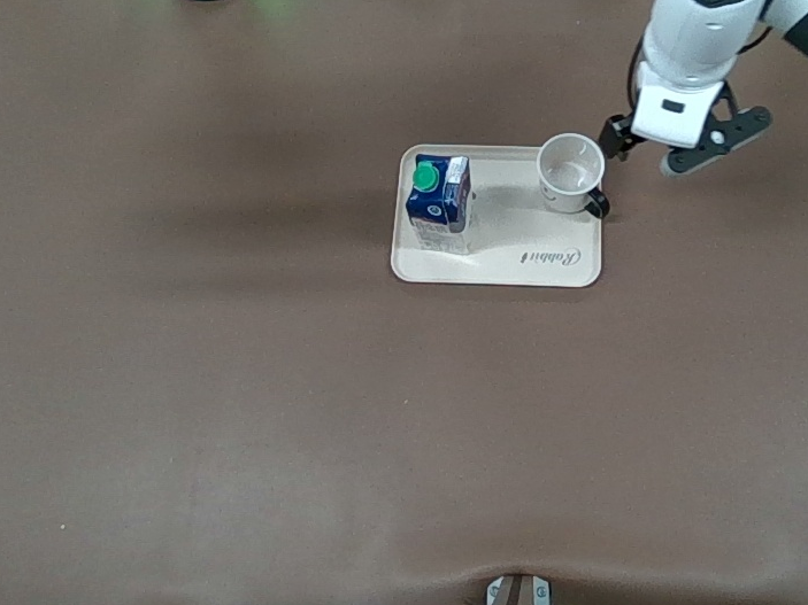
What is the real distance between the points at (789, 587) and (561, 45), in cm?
84.3
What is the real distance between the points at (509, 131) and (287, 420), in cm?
53.6
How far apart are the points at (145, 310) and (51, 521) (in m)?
0.295
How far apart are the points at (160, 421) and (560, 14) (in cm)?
86.2
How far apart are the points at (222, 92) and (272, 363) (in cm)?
45.9
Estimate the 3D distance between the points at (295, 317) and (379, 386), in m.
0.161
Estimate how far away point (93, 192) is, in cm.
116.4
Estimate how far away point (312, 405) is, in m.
1.045
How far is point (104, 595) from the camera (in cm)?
96.6
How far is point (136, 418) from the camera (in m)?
1.044
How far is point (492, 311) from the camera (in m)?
1.085
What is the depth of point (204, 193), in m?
1.163
